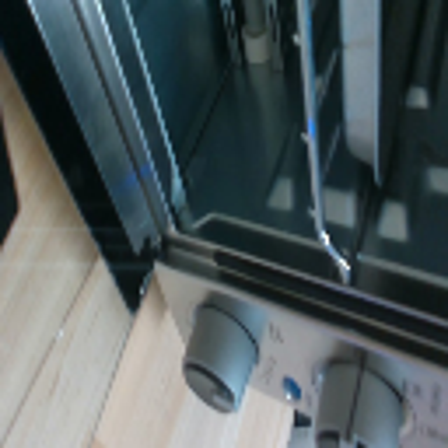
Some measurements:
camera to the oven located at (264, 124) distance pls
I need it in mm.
approx. 209 mm
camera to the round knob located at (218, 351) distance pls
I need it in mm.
approx. 189 mm
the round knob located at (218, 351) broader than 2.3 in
no
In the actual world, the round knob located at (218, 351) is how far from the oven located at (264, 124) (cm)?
approx. 8.4 cm
